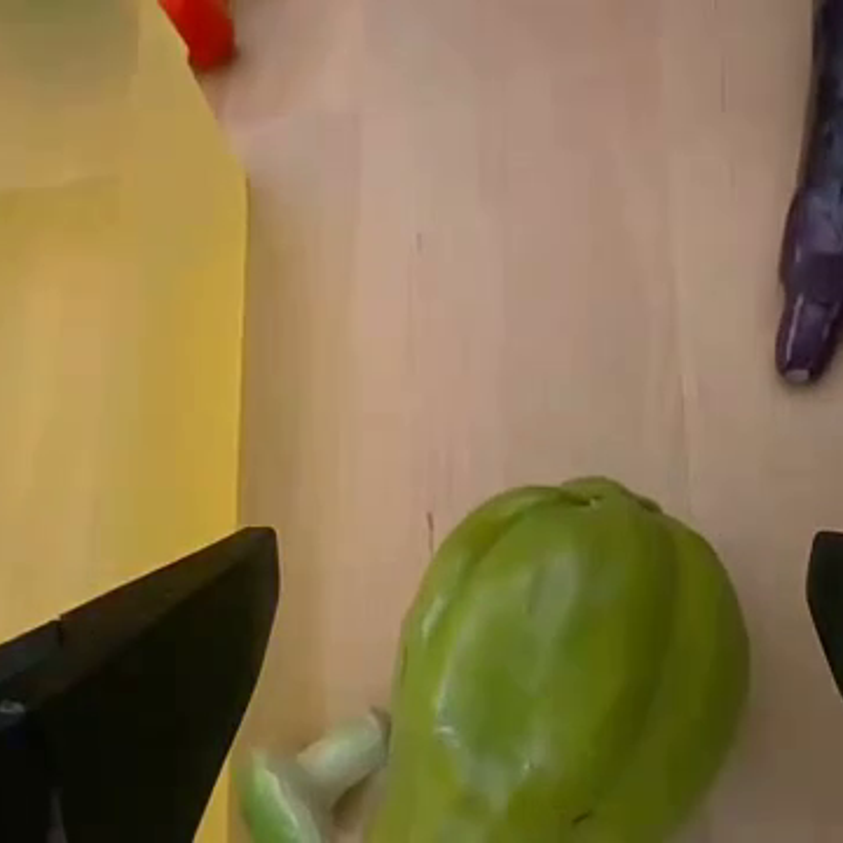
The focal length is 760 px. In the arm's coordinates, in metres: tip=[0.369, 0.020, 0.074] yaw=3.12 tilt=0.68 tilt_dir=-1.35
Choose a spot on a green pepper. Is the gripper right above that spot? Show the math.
Green pepper: at (570, 668)
Spot straight below the gripper: (568, 583)
Error right in the picture: about -0.001 m
Error up in the picture: about -0.014 m
Picture right, in the arm's axes = (cos(yaw), sin(yaw)) = (cos(3.12), sin(3.12)) = (-1.000, 0.022)
Picture up, in the arm's axes = (-sin(yaw), cos(yaw)) = (-0.022, -1.000)
Move = error right * picture right + error up * picture up = -0.001 * (-1.000, 0.022) + (-0.014) * (-0.022, -1.000) = (0.001, 0.014) m
Target = tip + move = (0.369, 0.020) + (0.001, 0.014) = (0.370, 0.034) m
Length of the move = sqrt(0.001^2 + 0.014^2) = 0.014 m
Lined up (within 0.02 m)? 0.014 < 0.02, so yes
